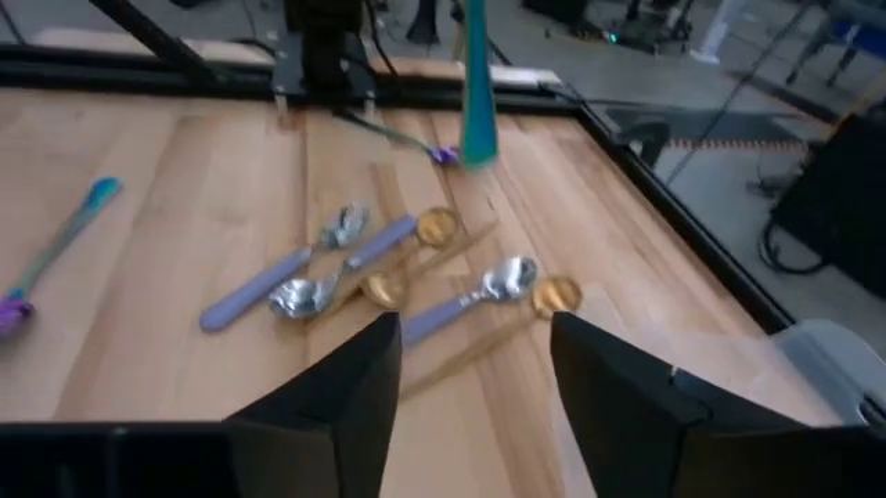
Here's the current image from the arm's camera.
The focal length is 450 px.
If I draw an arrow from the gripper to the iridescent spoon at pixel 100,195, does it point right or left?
Left.

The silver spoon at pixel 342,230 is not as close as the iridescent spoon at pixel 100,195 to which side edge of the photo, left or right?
Left.

